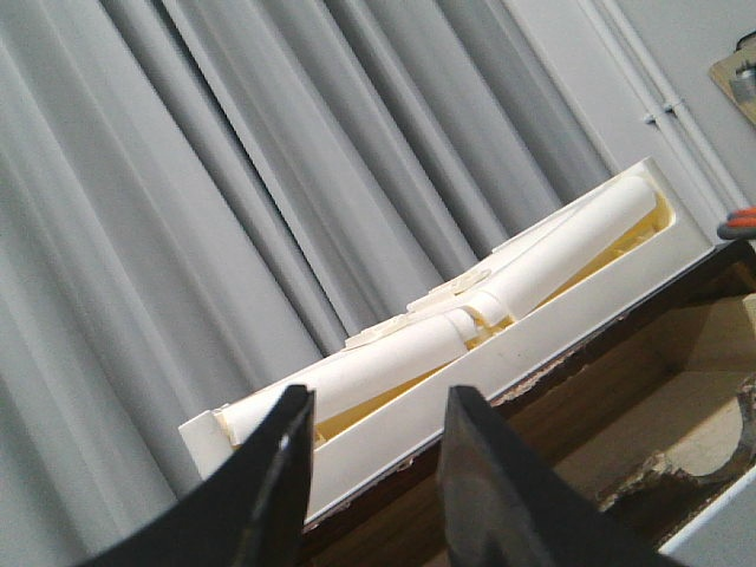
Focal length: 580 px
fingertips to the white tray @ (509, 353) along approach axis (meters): 0.184
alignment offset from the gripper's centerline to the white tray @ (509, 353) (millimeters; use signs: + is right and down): (75, 89)
